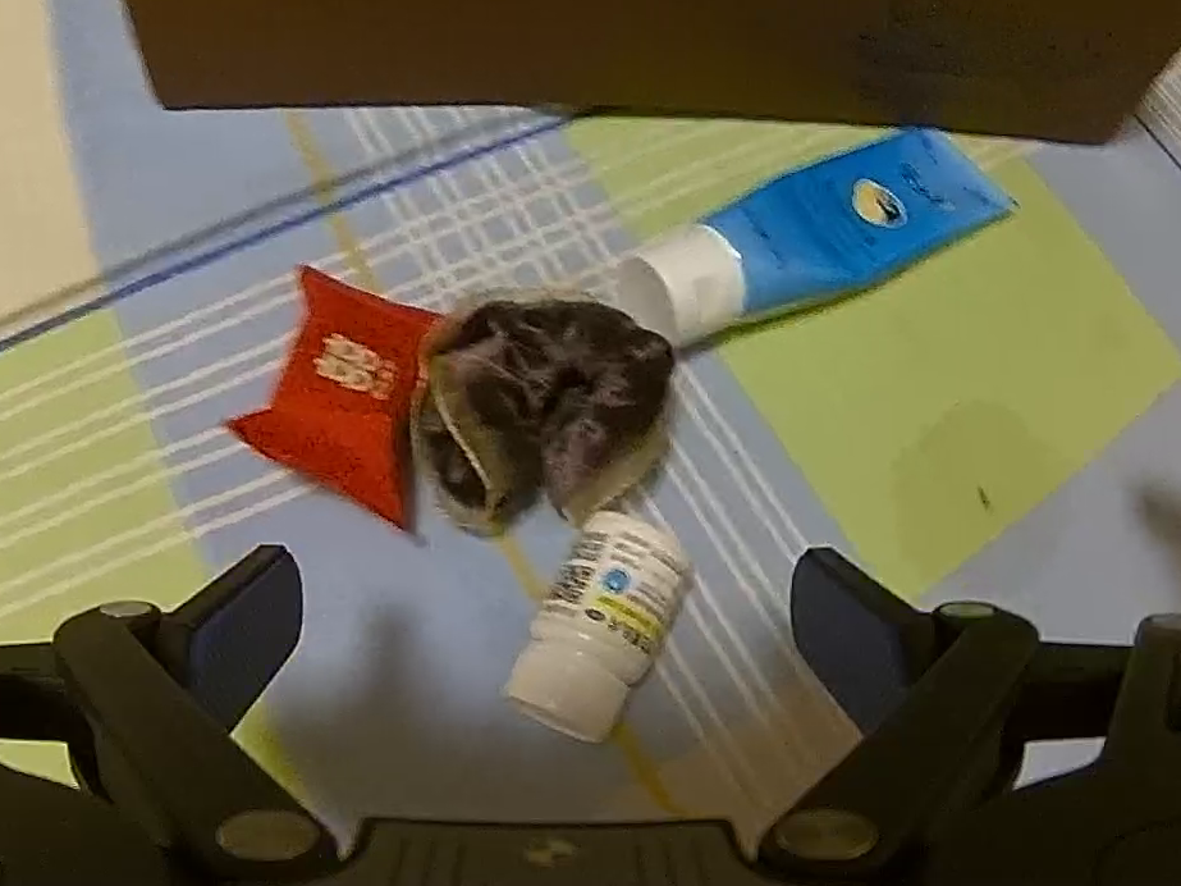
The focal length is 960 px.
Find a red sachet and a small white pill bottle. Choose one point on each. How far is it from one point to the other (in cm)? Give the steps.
Red sachet: pixel (343, 393), depth ≈ 21.6 cm
Small white pill bottle: pixel (605, 626), depth ≈ 19.3 cm
Offset in the image plane ≈ 7.6 cm
Depth offset = 21.6 - 19.3 = 2.3 cm
Distance = √(offset in the image plane² + depth offset²) = √(7.6² + 2.3²) = 7.9 cm
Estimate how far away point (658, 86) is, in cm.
28.4
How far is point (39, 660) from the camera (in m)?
0.089
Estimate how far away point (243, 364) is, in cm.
24.4
